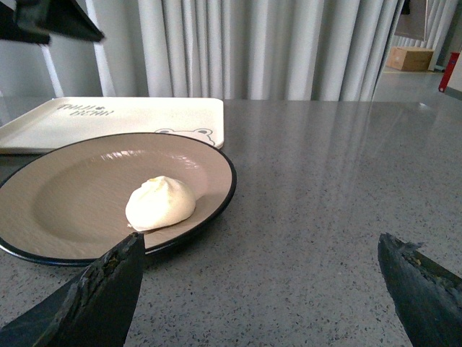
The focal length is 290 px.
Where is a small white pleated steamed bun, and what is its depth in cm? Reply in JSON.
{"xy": [160, 202], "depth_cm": 23.1}
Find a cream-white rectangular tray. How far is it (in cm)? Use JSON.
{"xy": [109, 119], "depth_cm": 56.6}
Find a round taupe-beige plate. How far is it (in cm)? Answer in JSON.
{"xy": [73, 192], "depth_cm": 30.3}
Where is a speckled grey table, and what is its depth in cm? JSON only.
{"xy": [325, 181], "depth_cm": 38.5}
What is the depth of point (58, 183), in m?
0.301
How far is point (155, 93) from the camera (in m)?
0.705
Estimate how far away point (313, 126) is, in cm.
57.4
